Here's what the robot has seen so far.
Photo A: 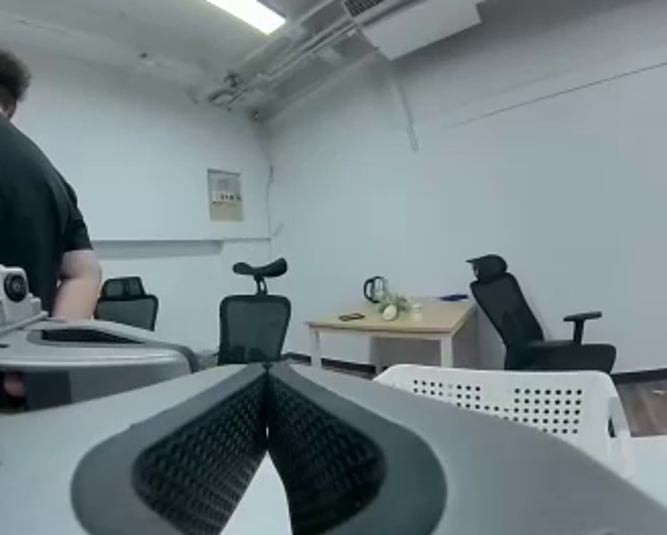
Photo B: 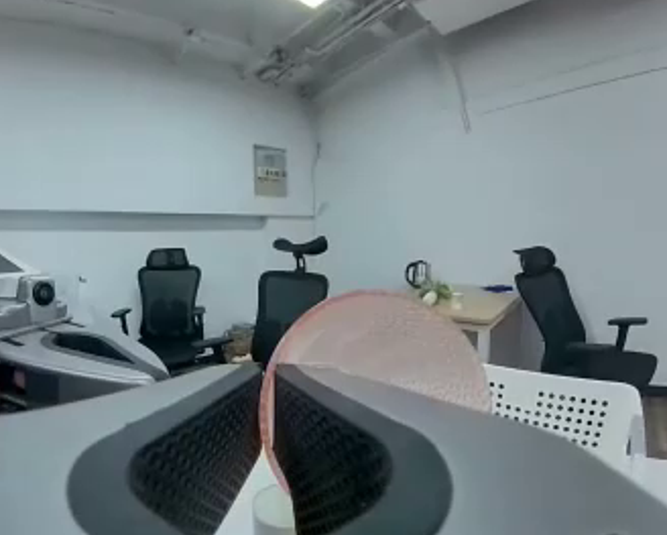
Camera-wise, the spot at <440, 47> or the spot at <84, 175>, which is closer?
the spot at <84, 175>
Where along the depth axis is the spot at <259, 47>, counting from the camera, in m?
2.47 m
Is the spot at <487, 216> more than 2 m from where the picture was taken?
yep
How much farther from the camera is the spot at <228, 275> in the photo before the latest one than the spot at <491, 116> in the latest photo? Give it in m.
0.96 m
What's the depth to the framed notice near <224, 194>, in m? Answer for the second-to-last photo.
3.13 m
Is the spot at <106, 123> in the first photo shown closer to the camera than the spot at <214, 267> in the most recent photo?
yep
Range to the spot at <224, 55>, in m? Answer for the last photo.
2.56 m
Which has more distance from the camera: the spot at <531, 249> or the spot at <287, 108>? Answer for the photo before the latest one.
the spot at <287, 108>
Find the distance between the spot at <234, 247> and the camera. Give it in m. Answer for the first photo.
3.29 m
